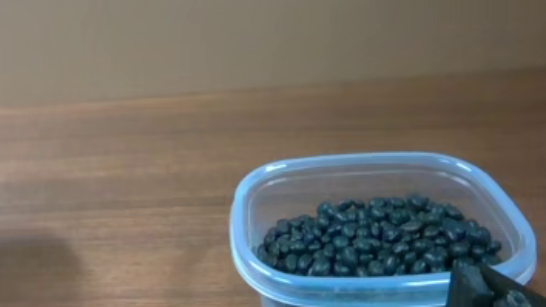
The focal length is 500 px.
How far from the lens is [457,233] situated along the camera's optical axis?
0.305m

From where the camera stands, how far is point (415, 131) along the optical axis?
20.65 inches

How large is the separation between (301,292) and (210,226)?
162 mm

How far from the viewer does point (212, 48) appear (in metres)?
0.597

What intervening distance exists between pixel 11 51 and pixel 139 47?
0.521 feet

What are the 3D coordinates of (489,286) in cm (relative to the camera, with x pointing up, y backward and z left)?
(-2.2, -9.2, -3.6)

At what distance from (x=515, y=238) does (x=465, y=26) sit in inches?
15.37

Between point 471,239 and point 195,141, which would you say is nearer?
point 471,239

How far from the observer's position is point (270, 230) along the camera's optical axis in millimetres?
328

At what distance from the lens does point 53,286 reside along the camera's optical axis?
1.153 ft

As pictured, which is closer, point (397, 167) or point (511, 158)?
point (397, 167)

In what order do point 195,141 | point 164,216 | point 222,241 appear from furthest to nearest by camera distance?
point 195,141 → point 164,216 → point 222,241

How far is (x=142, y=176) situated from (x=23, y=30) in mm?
260

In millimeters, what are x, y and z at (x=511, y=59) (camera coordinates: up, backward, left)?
(117, -640, -291)

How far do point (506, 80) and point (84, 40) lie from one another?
0.507 metres

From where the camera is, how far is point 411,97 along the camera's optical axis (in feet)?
1.939

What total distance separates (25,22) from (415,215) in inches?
19.13

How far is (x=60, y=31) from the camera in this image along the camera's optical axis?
0.566 m

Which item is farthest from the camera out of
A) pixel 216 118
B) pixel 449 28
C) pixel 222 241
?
pixel 449 28

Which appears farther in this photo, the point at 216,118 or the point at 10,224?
the point at 216,118

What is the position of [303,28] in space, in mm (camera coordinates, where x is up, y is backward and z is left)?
(149, -593, -35)

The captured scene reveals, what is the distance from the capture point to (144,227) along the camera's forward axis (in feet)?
1.334

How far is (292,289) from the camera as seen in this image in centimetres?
25.7
